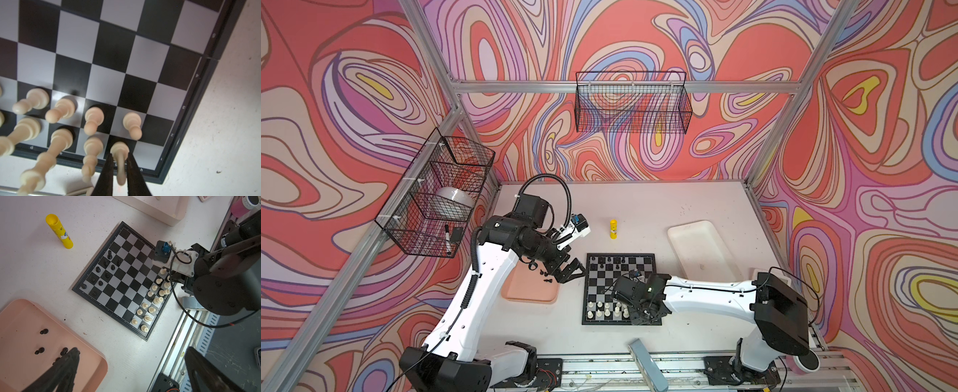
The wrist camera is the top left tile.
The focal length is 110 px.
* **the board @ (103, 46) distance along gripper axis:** 0.030 metres.
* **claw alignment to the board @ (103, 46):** Left: 0.011 metres, up: 0.080 metres.
